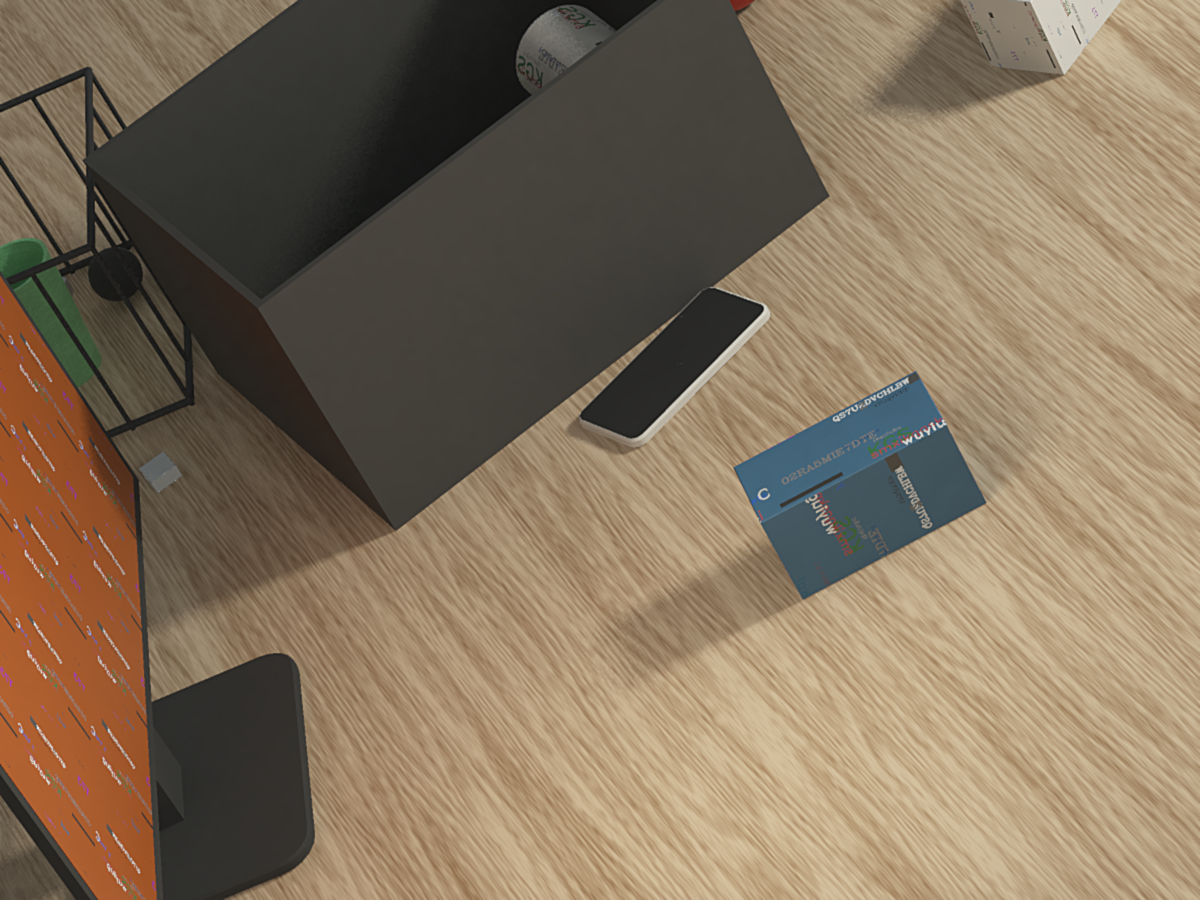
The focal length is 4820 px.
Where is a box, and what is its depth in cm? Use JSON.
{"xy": [859, 485], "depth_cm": 313.2}
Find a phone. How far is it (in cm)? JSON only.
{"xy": [674, 366], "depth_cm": 340.1}
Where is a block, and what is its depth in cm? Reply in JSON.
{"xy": [160, 472], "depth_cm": 356.4}
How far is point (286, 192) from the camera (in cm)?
360.8
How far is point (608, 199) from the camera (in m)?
3.390
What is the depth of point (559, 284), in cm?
339.8
